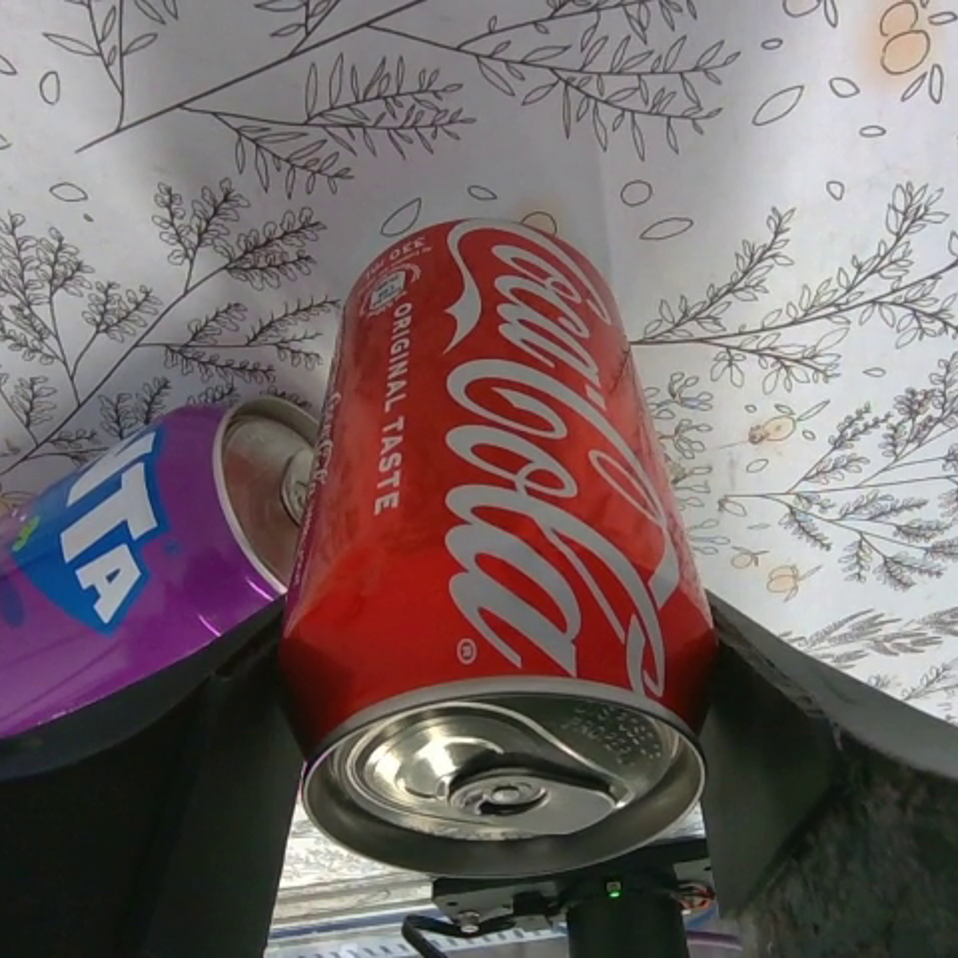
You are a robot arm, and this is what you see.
> Depth estimate for the red cola can located at <501, 647>, please.
[A] 9.3 cm
[B] 4.8 cm
A
> If you measured the red cola can located at <501, 647> with a tape, what would you get along its longest side?
[A] 5.8 cm
[B] 11.8 cm
B
> In this picture, how far from the camera is the purple can located at <156, 547>?
[A] 15.7 cm
[B] 9.3 cm
A
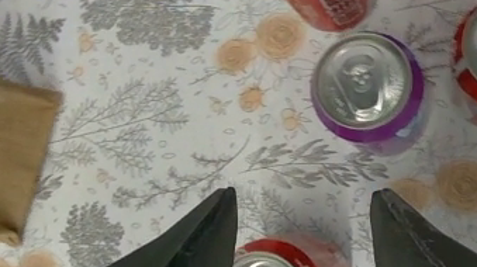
> Depth estimate for the purple can located at <367, 86>, please.
[A] 30.2 cm
[B] 19.3 cm
[C] 47.2 cm
[D] 12.4 cm
A
